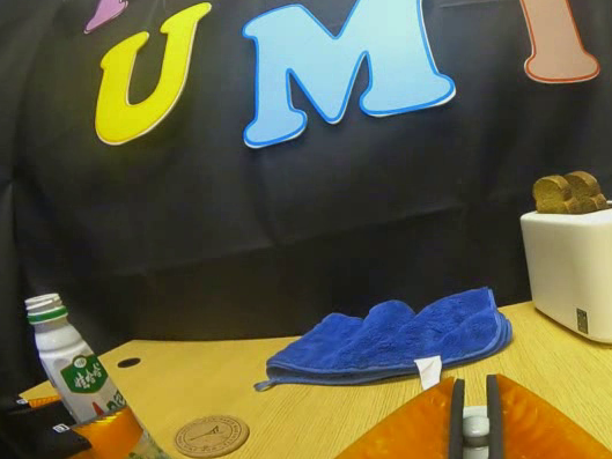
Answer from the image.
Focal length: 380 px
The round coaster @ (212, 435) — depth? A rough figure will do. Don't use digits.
thirteen inches
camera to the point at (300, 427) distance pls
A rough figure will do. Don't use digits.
thirteen inches
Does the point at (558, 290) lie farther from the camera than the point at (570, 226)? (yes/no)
yes
